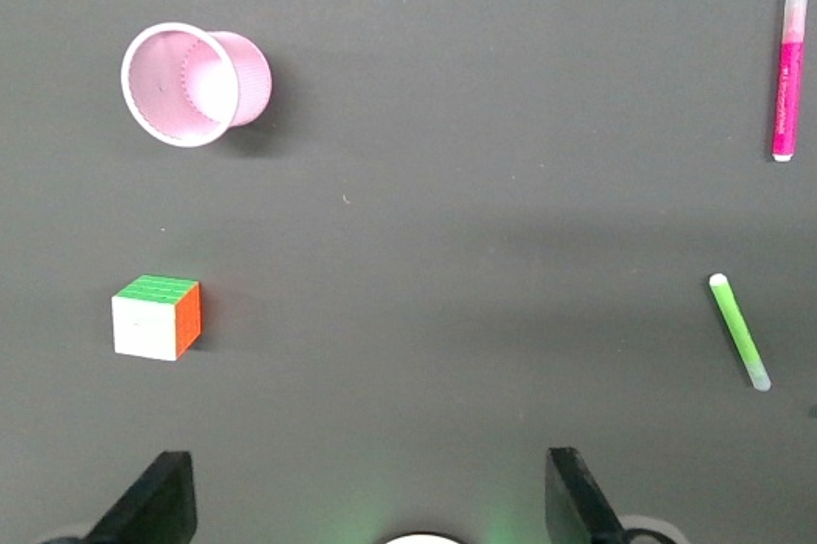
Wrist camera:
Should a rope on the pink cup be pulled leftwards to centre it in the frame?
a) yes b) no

b

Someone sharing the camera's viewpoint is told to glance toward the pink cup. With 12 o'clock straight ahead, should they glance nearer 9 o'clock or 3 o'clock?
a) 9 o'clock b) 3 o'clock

a

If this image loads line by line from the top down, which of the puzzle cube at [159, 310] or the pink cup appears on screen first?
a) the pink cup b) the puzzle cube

a

